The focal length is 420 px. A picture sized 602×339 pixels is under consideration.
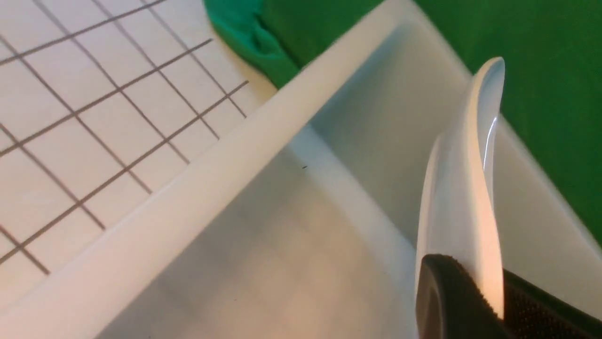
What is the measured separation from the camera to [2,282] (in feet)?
0.698

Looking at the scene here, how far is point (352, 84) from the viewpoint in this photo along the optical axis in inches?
13.51

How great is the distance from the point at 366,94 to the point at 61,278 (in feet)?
0.901

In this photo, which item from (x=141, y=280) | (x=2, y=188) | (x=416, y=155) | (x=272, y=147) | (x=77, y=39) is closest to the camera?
(x=141, y=280)

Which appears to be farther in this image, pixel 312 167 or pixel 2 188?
pixel 312 167

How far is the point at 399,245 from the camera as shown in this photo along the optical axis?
0.408 metres

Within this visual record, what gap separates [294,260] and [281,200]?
50mm

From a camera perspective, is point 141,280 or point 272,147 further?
point 272,147

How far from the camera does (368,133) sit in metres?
0.364

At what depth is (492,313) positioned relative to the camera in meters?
0.084

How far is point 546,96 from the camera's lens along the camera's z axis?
0.294m

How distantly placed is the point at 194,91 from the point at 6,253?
6.65 inches

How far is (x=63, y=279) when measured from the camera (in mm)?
109

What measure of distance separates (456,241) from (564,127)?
0.239 m

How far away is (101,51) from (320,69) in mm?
169

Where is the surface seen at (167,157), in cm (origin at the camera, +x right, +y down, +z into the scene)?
(-9.4, -1.2, 29.6)

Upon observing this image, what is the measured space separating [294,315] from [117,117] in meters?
0.182

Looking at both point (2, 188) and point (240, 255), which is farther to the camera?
point (240, 255)

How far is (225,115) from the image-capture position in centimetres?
34.3

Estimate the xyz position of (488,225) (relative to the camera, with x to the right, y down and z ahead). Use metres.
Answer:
(0.045, 0.012, 0.104)

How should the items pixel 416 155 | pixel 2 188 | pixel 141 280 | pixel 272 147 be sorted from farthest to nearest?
pixel 416 155
pixel 2 188
pixel 272 147
pixel 141 280

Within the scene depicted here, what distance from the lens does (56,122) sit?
0.258 metres

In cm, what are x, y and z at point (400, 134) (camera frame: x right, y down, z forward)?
(8.0, -3.3, 35.0)
